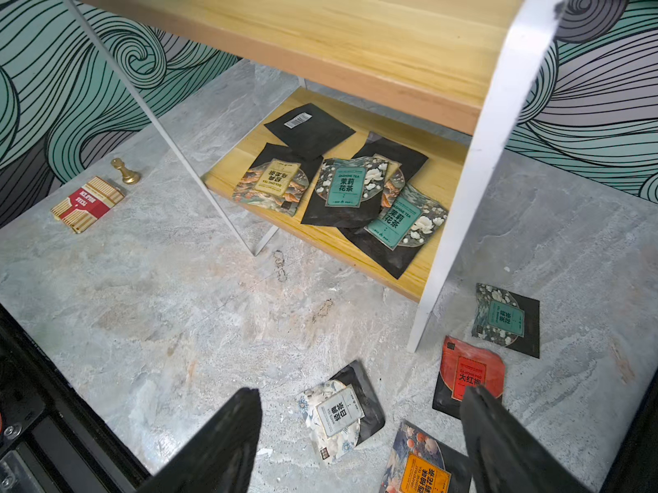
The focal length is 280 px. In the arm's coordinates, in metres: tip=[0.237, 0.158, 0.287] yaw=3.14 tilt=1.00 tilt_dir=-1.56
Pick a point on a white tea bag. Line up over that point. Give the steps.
White tea bag: at (339, 412)
Spot straight below the gripper: (362, 415)
Error right in the image ≈ -0.029 m
Error up in the image ≈ 0.003 m
Image right, in the arm's axes = (cos(yaw), sin(yaw)) = (cos(3.14), sin(3.14)) = (-1.000, 0.002)
Image up, in the arm's axes = (-sin(yaw), cos(yaw)) = (-0.002, -1.000)
Move = error right × image right + error up × image up = -0.029 × (-1.000, 0.002) + 0.003 × (-0.002, -1.000) = (0.029, -0.003) m
New position = tip + move = (0.237, 0.158) + (0.029, -0.003) = (0.266, 0.155) m
Distance to move = √(0.029² + (-0.003)²) = 0.029 m
Lined up already (within 0.02 m)? 0.029 ≥ 0.02, so no
